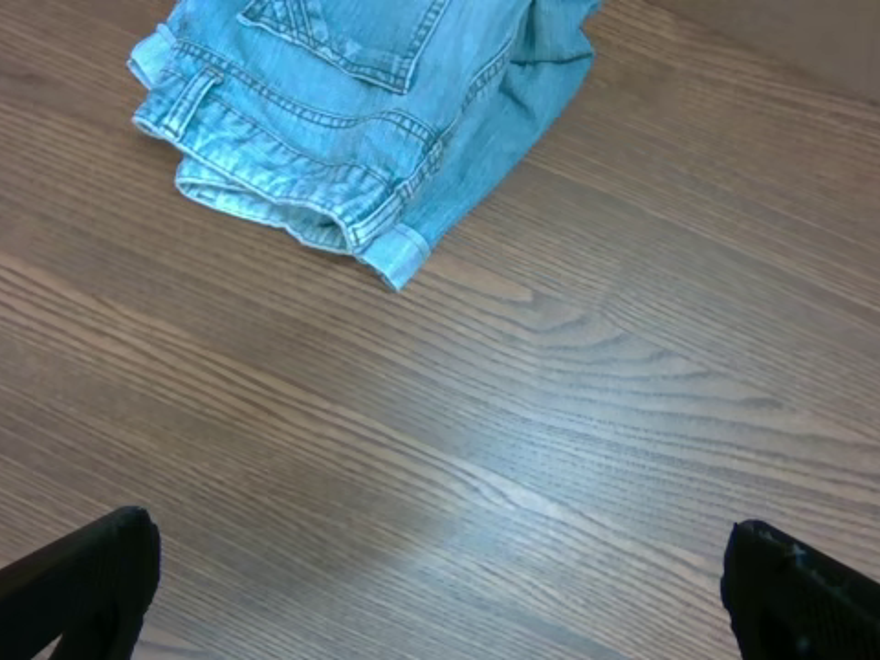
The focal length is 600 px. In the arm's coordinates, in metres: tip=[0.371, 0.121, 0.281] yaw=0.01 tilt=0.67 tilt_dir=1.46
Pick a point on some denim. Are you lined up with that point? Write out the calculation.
Denim: pixel (347, 110)
Spot straight below the gripper: (398, 478)
Gap right in the picture: about -0.039 m
Gap up in the picture: about 0.230 m
Picture right, in the arm's axes = (cos(yaw), sin(yaw)) = (cos(0.01), sin(0.01)) = (1.000, 0.010)
Picture up, in the arm's axes = (-sin(yaw), cos(yaw)) = (-0.010, 1.000)
Move = gap right * picture right + gap up * picture up = -0.039 * (1.000, 0.010) + 0.230 * (-0.010, 1.000) = (-0.041, 0.230) m
Goal = tip + move = (0.371, 0.121) + (-0.041, 0.230) = (0.330, 0.351) m
Length of the move = sqrt((-0.041)^2 + 0.230^2) = 0.234 m
Lined up (within 0.02 m)? 0.234 >= 0.02, so no
